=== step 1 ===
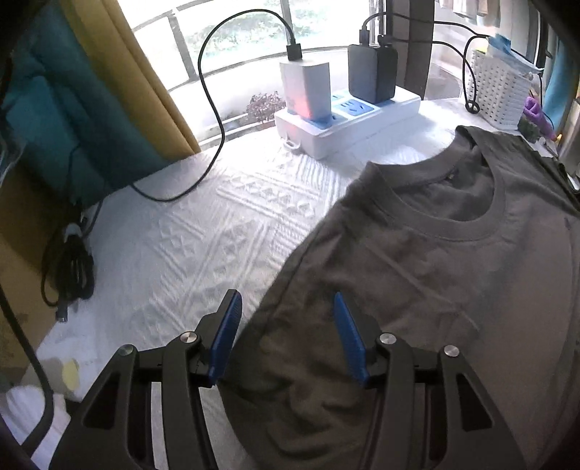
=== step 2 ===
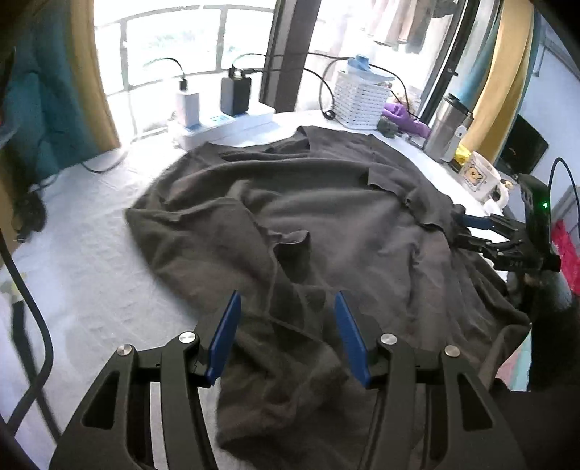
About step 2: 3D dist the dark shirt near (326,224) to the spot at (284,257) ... 0.070 meters
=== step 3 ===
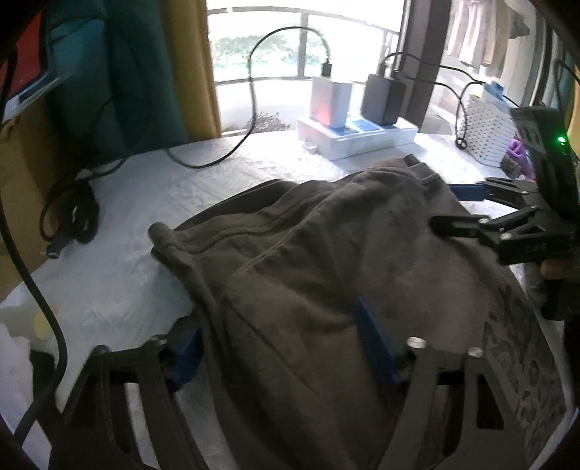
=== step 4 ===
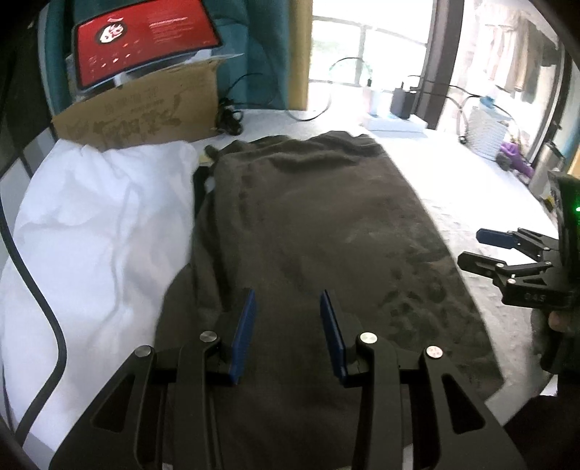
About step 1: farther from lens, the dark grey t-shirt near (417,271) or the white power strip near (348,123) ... the white power strip
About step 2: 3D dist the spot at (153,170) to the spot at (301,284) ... 0.250 meters
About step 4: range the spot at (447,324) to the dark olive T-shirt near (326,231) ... 0.133 meters
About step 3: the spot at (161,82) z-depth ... 0.155 meters
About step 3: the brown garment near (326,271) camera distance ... 0.118 meters
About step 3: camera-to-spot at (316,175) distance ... 0.206 meters
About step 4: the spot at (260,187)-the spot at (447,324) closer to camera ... the spot at (447,324)
